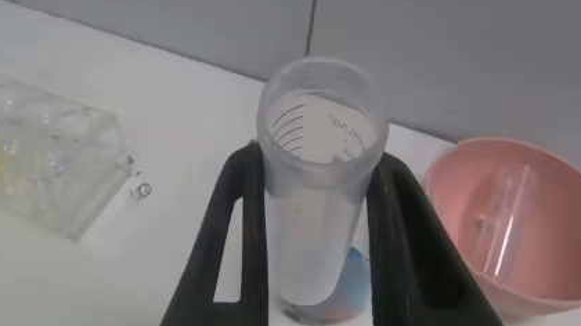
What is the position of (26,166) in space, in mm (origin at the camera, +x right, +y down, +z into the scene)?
(-216, 3, 361)

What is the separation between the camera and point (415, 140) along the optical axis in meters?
0.48

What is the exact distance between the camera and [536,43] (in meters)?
0.38

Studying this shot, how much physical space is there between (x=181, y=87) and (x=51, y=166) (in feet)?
0.65

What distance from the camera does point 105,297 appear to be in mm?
332

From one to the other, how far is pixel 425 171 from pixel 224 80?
242 mm

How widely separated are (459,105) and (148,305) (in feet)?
1.12

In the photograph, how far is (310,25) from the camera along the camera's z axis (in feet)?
1.49

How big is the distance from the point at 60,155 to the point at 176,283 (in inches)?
5.23

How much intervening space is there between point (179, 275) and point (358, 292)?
141 mm

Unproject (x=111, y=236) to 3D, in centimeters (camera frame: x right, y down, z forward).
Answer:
(-15.0, 6.2, 36.8)

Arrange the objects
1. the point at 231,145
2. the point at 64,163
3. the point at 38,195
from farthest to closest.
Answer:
the point at 231,145
the point at 38,195
the point at 64,163

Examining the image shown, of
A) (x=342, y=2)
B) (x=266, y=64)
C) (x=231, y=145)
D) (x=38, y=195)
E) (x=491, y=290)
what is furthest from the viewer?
(x=266, y=64)

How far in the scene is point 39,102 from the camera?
0.37 m

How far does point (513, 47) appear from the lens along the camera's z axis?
0.39m

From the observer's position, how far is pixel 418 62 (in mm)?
436

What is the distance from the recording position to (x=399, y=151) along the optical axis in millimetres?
465

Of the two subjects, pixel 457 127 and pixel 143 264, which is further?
pixel 457 127

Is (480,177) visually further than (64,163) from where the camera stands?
Yes

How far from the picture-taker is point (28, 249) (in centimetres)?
35.3

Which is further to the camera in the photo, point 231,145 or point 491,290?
point 231,145

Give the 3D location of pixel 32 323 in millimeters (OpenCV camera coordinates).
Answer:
(-187, 117, 313)

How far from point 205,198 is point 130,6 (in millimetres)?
264
